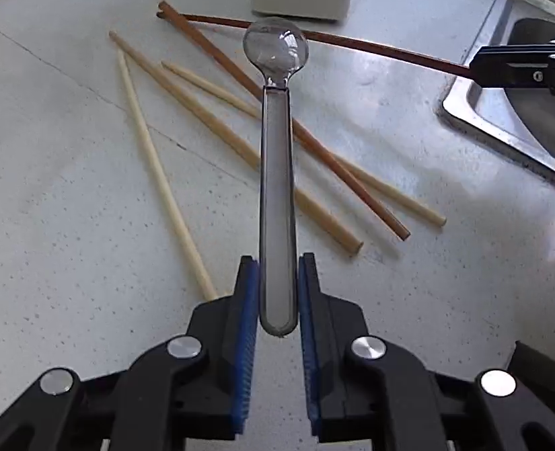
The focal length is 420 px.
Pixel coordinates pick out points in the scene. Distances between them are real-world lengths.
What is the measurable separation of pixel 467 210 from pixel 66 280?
19.6cm

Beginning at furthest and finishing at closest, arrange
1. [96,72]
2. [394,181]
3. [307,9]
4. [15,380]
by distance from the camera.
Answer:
[307,9] → [96,72] → [394,181] → [15,380]

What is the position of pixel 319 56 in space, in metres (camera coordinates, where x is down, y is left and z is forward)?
(-0.115, -0.029, 0.265)

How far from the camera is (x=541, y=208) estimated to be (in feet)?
0.67

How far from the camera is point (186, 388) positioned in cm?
7.3

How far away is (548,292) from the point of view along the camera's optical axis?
0.566ft

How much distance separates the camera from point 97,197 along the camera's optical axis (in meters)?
0.19

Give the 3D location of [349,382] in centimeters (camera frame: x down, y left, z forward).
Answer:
(3.1, -1.4, 7.6)

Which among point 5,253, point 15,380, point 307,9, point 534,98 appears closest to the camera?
point 15,380

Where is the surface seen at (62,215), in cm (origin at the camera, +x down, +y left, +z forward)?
(-0.2, 10.4, 18.1)

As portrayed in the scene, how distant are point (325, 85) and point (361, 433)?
0.22 metres

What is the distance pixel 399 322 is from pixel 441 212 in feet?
0.22

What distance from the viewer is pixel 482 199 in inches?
8.01

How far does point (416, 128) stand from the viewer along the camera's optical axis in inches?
9.10

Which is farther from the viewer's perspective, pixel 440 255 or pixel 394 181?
pixel 394 181

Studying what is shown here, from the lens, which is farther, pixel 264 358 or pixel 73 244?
pixel 73 244

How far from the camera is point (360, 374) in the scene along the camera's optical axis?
0.07 m

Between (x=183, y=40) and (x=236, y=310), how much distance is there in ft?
0.78

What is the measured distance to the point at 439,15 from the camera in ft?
1.06

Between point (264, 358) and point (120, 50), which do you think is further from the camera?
point (120, 50)

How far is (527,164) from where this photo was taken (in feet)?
0.72

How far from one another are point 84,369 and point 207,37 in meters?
0.23

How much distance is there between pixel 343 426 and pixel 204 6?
32.4 centimetres
